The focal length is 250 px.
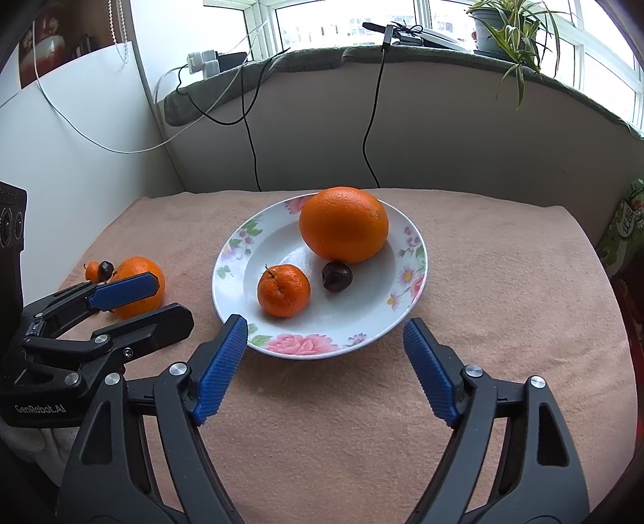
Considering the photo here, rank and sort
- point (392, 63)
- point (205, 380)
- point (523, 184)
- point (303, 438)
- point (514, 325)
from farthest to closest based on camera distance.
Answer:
point (523, 184), point (392, 63), point (514, 325), point (303, 438), point (205, 380)

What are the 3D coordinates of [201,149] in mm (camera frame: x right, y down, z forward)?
(-275, -236, 472)

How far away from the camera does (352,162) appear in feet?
1.38

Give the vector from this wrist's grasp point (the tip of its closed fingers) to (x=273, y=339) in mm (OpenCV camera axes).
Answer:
(-35, 20, 26)

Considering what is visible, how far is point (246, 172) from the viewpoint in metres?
0.48

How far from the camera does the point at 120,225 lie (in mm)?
368

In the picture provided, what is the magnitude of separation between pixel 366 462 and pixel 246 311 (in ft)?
0.45

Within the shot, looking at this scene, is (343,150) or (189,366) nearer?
(189,366)

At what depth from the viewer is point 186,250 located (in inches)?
10.82

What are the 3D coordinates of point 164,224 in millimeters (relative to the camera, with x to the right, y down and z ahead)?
(-251, -47, 330)

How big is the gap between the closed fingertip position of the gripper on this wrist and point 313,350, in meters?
0.03

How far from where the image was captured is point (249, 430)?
5.02 inches

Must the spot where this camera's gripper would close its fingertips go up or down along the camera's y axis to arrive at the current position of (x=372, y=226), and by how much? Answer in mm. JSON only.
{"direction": "up", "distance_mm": 57}

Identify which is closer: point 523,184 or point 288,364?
point 288,364

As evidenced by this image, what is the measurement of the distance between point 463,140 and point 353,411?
0.42 metres

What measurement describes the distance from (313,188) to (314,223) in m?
0.30

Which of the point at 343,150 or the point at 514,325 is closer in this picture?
the point at 514,325

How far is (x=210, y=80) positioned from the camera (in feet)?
1.17

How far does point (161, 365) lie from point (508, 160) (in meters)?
0.57

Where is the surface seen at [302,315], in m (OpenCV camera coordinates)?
(-0.016, 0.046, 0.184)

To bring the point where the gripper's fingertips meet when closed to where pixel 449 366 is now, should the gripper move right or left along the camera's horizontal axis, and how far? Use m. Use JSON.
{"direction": "right", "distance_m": 0.043}

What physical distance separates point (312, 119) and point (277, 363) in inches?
14.85

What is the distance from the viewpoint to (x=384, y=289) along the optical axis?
18.2 cm

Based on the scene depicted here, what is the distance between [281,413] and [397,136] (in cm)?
40.7

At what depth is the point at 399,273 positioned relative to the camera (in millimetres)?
185

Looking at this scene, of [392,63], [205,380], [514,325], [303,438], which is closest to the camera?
[205,380]

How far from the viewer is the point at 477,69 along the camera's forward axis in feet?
0.82
